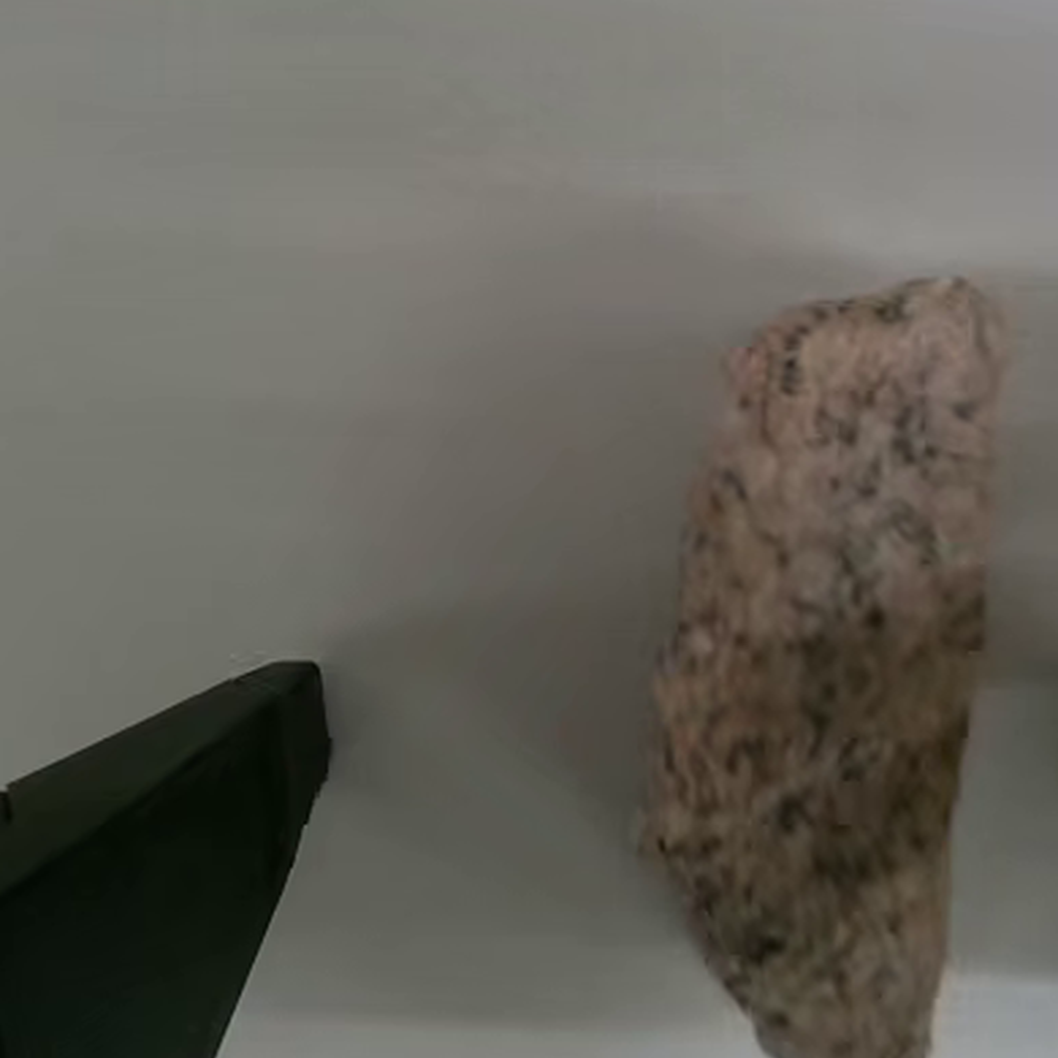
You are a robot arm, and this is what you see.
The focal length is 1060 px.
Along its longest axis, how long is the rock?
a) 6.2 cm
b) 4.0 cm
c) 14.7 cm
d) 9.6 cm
a
